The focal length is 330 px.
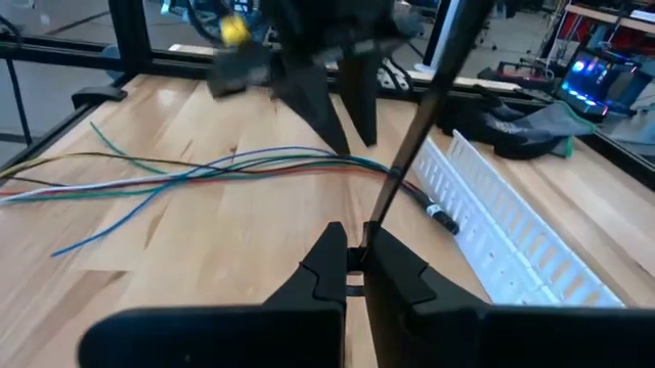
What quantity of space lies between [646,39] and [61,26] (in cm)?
526.4

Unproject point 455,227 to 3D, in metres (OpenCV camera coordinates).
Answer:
(0.122, 0.041, 0.306)

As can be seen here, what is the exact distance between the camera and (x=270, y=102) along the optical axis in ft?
1.65

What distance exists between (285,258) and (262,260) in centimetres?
1.8

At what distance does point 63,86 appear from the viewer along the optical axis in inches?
19.87

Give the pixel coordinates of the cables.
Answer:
[194, 175]

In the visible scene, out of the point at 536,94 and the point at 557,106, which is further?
the point at 536,94

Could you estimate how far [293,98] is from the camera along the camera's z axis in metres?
0.24

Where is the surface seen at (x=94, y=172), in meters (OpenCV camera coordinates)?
(-0.220, -0.011, 0.316)

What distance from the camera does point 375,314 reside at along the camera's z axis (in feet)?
0.27

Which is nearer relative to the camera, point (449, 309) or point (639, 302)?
point (449, 309)

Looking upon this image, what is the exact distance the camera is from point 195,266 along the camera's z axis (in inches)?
9.73

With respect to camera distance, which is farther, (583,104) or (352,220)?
(583,104)

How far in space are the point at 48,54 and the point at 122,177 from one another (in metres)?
0.35

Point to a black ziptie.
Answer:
[410,133]

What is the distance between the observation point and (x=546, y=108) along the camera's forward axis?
1.734 ft

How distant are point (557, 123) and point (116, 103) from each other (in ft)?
2.09

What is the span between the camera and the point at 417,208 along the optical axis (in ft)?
1.12

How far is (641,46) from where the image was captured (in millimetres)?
2920
